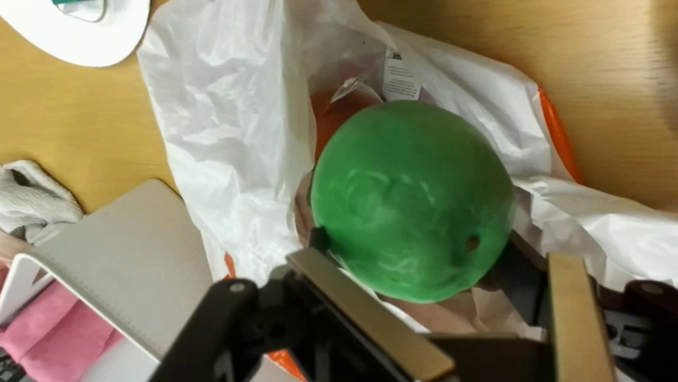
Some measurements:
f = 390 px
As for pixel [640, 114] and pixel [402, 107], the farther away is pixel [640, 114].
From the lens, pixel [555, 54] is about 258 mm away.
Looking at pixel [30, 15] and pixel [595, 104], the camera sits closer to pixel [595, 104].
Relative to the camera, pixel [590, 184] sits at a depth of 299 mm.
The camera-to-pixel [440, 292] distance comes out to 140 mm.
